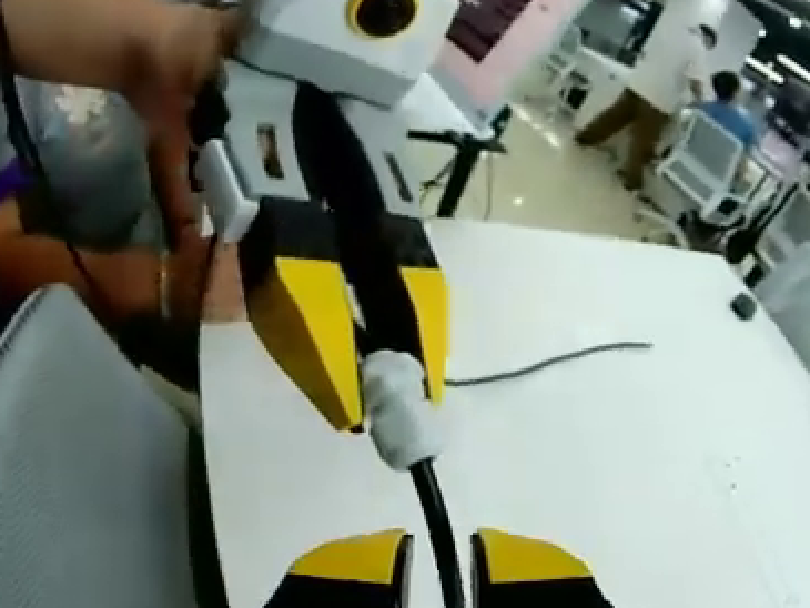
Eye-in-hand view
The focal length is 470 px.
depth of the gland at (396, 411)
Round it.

12 centimeters

